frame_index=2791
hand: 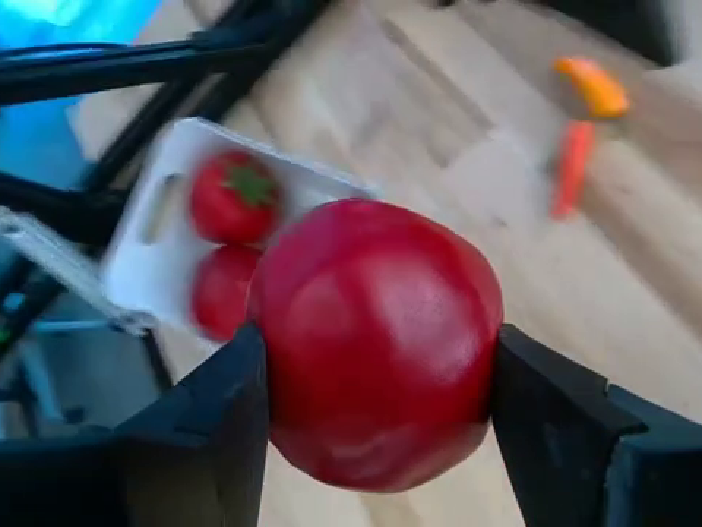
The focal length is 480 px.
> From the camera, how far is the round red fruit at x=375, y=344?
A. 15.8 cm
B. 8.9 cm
B. 8.9 cm
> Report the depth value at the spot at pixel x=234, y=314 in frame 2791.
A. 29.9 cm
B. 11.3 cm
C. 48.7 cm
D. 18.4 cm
A. 29.9 cm
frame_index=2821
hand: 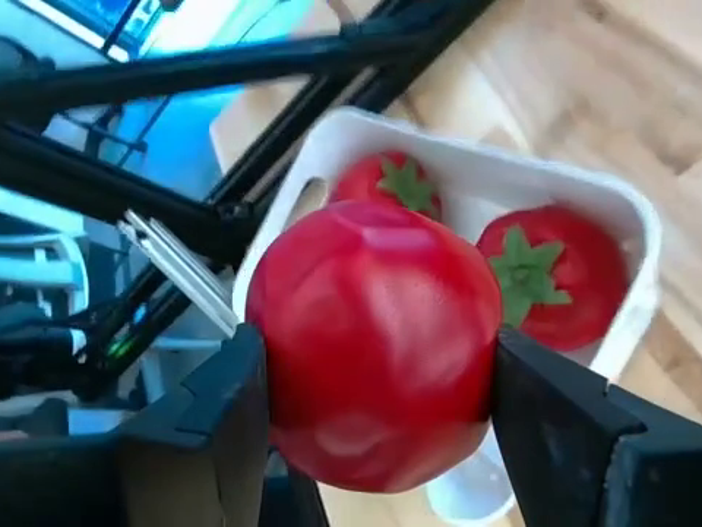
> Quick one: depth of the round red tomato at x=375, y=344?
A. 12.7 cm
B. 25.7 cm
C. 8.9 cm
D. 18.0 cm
C. 8.9 cm
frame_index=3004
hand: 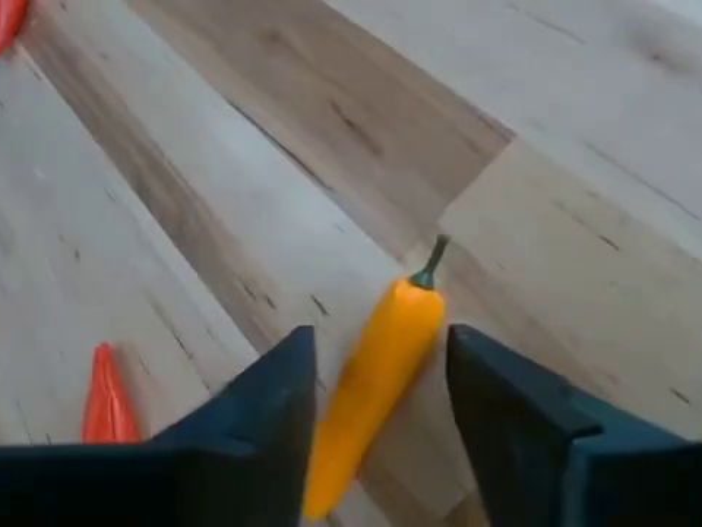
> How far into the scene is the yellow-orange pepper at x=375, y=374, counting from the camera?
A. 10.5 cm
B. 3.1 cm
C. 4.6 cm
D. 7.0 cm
A. 10.5 cm
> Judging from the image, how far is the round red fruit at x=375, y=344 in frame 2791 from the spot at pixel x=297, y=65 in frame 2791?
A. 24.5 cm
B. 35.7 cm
B. 35.7 cm
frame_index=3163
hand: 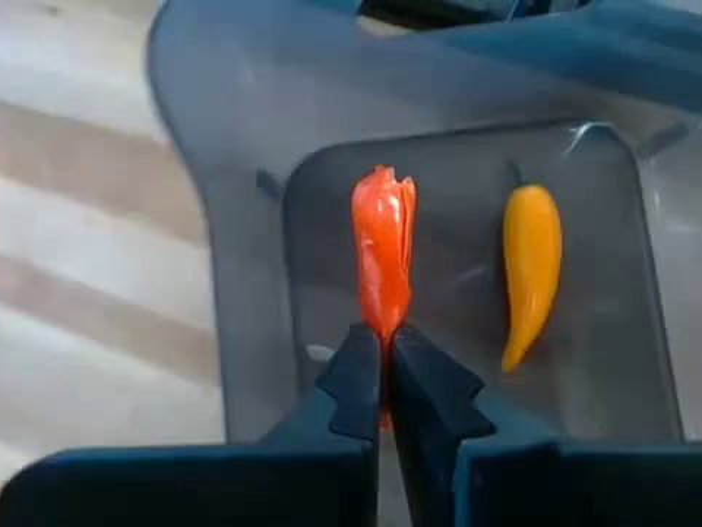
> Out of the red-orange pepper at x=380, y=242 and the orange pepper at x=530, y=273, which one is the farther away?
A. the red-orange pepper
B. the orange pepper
B. the orange pepper
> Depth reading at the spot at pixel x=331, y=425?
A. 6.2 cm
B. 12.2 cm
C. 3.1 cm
A. 6.2 cm
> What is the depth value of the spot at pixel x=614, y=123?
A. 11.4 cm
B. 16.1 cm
B. 16.1 cm
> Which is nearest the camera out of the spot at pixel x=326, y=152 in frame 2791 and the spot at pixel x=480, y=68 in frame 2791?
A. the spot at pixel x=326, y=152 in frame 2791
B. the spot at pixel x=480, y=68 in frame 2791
B. the spot at pixel x=480, y=68 in frame 2791
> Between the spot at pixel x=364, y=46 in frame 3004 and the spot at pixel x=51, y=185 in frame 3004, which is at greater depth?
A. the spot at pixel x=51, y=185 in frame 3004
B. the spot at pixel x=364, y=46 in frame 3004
A. the spot at pixel x=51, y=185 in frame 3004
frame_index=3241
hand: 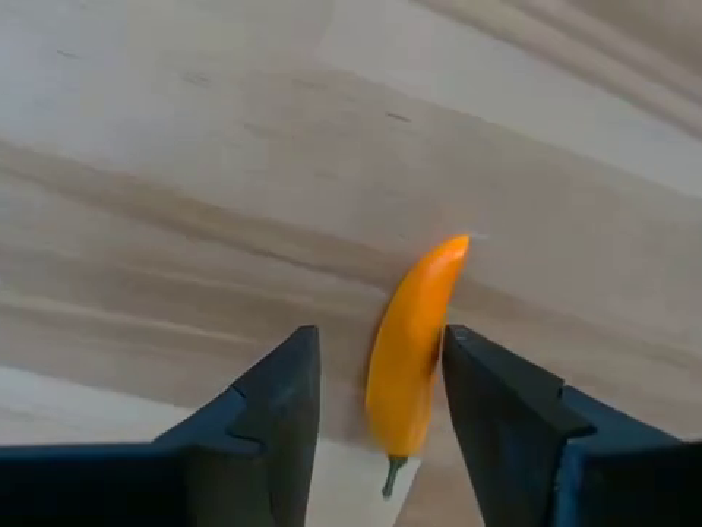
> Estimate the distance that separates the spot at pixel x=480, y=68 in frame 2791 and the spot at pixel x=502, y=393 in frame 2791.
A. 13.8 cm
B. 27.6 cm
B. 27.6 cm
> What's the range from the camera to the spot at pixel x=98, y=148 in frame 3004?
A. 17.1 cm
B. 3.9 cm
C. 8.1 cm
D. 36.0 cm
A. 17.1 cm
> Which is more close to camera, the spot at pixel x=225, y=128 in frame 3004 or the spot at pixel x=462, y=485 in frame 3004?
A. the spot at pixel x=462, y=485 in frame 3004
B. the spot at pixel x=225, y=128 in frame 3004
A. the spot at pixel x=462, y=485 in frame 3004
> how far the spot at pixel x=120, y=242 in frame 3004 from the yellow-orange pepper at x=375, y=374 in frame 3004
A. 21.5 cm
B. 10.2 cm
B. 10.2 cm
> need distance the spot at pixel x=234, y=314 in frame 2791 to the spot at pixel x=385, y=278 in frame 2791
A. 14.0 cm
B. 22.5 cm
B. 22.5 cm
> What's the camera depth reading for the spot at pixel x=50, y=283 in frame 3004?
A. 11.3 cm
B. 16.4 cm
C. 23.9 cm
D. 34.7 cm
B. 16.4 cm
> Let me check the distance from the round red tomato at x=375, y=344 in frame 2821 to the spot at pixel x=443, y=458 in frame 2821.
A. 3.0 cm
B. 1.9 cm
A. 3.0 cm
